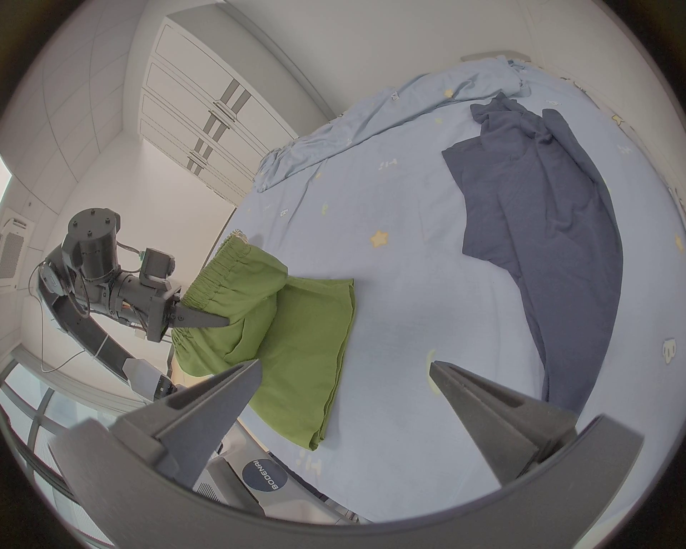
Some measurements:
range to the spot at (484, 315) (millimeters): 185
the spot at (367, 301) distance from viewpoint (millimeters): 288
nearer of the spot at (491, 307) and the spot at (380, 236): spot at (491, 307)
